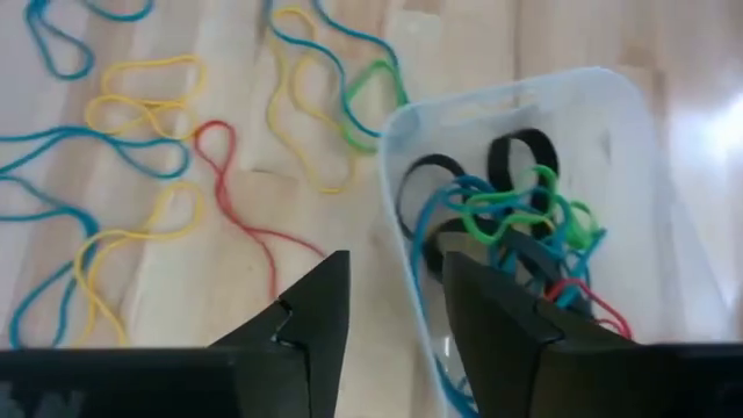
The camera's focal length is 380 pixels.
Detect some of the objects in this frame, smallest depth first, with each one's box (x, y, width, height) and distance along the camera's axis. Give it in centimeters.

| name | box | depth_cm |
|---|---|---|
| black rubber band | [421, 218, 171, 100] | 20.4 |
| red rubber band | [546, 279, 87, 60] | 21.0 |
| blue rubber band | [409, 186, 69, 232] | 22.1 |
| blue rubber band | [555, 229, 51, 80] | 22.6 |
| green rubber band | [567, 201, 33, 49] | 22.7 |
| black rubber band | [395, 153, 72, 86] | 25.0 |
| black rubber band | [486, 128, 74, 112] | 25.3 |
| clear plastic container | [380, 69, 354, 315] | 25.9 |
| green rubber band | [340, 59, 69, 94] | 26.9 |

